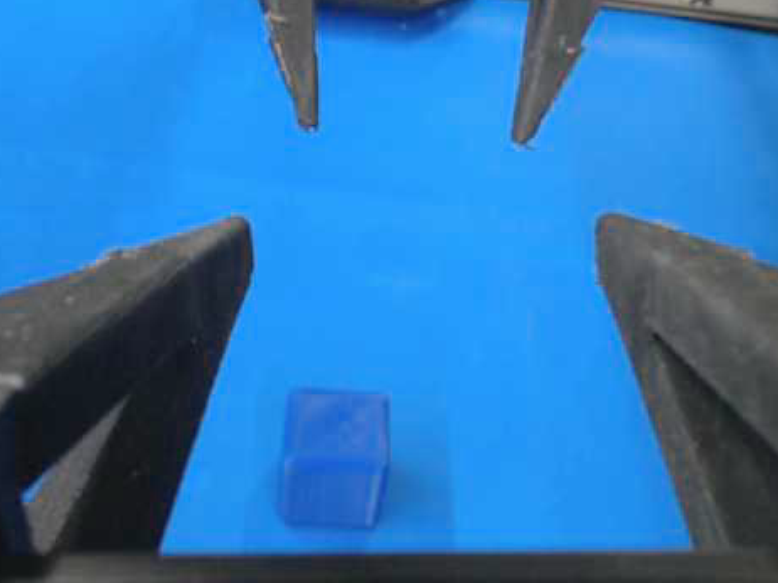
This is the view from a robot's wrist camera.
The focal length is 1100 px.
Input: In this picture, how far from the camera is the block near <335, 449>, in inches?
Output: 16.1 in
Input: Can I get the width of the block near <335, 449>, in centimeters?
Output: 3.9 cm
